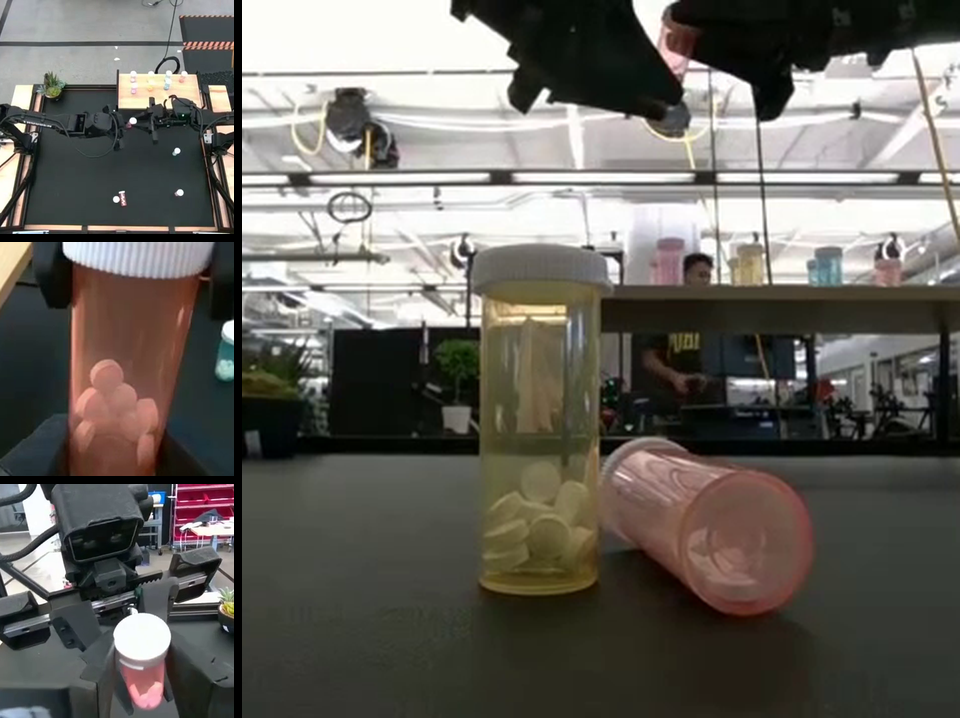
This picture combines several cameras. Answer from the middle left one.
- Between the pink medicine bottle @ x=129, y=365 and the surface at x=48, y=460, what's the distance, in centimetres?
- Roughly 2.4 centimetres in a straight line.
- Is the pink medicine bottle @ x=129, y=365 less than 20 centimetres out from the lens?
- Yes.
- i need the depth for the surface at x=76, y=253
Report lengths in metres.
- That's 0.065 metres.
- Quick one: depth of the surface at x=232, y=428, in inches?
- Roughly 14.9 inches from the viewpoint.
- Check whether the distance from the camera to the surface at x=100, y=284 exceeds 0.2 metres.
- No.
